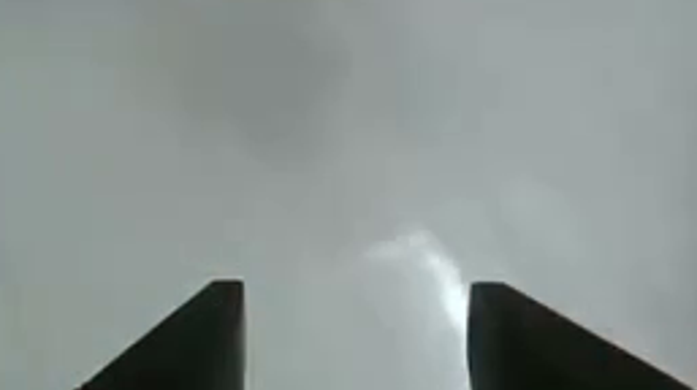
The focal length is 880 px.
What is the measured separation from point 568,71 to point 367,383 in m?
0.163

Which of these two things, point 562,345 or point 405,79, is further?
point 405,79

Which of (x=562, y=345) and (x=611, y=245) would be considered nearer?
(x=562, y=345)

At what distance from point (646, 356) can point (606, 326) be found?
0.060 feet

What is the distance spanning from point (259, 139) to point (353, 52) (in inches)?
2.34

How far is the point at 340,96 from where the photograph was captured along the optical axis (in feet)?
1.274

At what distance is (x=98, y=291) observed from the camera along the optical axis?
0.355m

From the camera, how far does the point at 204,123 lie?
38.2 cm

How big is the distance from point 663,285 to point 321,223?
0.454 ft

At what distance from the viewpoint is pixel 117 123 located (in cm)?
38.2

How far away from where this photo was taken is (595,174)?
0.377 m

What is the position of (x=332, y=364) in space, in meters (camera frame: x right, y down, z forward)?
(-0.007, 0.066, 0.347)

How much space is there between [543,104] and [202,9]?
0.160 m

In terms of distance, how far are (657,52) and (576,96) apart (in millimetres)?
43

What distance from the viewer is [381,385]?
34.4 centimetres

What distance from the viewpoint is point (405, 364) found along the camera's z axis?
0.347 m

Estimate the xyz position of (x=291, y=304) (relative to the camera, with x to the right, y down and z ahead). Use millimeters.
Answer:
(-24, 44, 355)

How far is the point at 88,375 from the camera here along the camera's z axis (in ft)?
1.124

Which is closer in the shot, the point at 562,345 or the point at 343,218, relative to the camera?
the point at 562,345

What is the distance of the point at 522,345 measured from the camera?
0.088 m

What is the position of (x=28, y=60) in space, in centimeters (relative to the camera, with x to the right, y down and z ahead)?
(-14.8, -6.2, 39.2)
